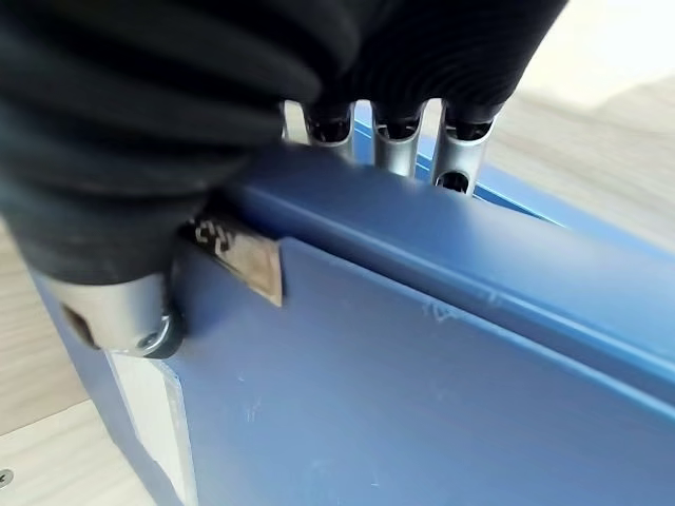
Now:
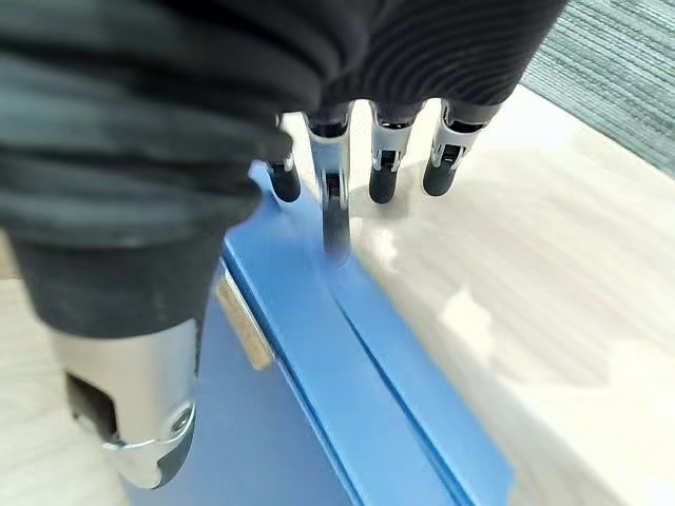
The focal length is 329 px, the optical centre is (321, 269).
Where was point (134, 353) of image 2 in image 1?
on the gripper
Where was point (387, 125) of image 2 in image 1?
on the gripper
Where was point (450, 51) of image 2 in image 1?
on the gripper
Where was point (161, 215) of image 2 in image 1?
moved
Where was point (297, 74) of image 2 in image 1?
on the gripper
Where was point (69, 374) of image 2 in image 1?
on the gripper
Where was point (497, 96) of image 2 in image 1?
on the gripper
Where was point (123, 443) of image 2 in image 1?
on the gripper
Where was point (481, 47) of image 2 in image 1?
on the gripper
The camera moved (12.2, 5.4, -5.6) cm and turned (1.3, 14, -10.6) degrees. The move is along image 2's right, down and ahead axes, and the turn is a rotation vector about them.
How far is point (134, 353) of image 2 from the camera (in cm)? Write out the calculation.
Match in image 1: it moves with the camera, so can't triangulate
Depth by eye: about 5.9 cm
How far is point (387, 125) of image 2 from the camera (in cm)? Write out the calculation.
Match in image 1: it moves with the camera, so can't triangulate
Depth by eye: about 13.1 cm
